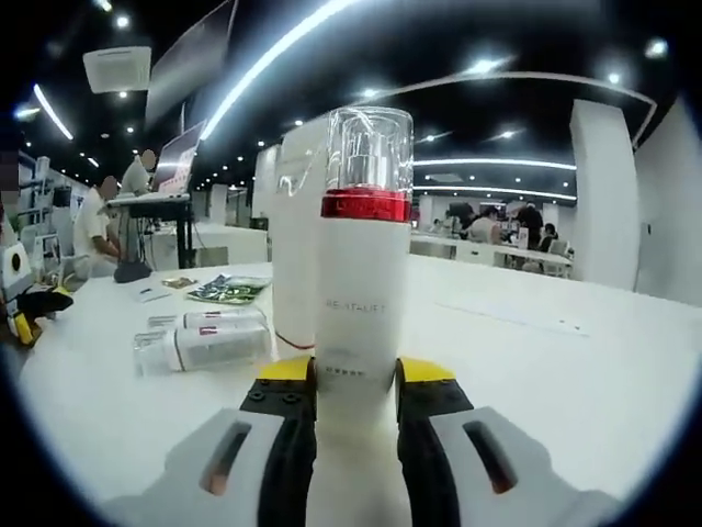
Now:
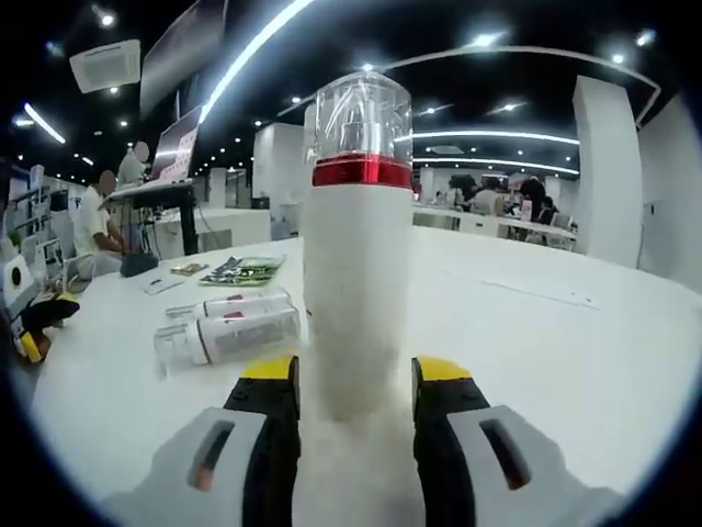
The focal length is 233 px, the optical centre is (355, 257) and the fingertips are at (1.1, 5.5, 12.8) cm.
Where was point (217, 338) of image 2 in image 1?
[190, 348]
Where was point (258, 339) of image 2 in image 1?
[227, 353]
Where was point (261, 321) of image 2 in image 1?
[232, 337]
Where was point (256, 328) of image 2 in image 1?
[226, 343]
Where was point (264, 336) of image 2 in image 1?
[234, 351]
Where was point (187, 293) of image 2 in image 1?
[172, 305]
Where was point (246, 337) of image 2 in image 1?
[216, 350]
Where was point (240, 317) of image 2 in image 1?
[214, 332]
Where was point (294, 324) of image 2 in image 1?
[263, 342]
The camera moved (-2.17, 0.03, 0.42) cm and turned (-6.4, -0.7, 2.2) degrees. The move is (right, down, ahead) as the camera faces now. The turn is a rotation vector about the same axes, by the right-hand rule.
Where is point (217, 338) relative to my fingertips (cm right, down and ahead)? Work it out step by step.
Match in image 1: (190, 348)
Lens distortion: too large to triangulate
Depth by eye ~ 13.5 cm
Right of the camera ~ -9.7 cm
Down from the camera ~ 5.6 cm
Offset = (right, down, depth) - fingertips = (-9.7, 5.6, 13.5) - (1.1, 5.5, 12.8) = (-10.8, 0.1, 0.7) cm
Between the fingers? no
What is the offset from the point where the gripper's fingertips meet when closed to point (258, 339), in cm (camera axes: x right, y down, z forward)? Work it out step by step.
Match in image 1: (227, 353)
Lens distortion: too large to triangulate
Depth by eye ~ 15.7 cm
Right of the camera ~ -7.4 cm
Down from the camera ~ 6.2 cm
Offset = (right, down, depth) - fingertips = (-7.4, 6.2, 15.7) - (1.1, 5.5, 12.8) = (-8.5, 0.7, 2.9) cm
Between the fingers? no
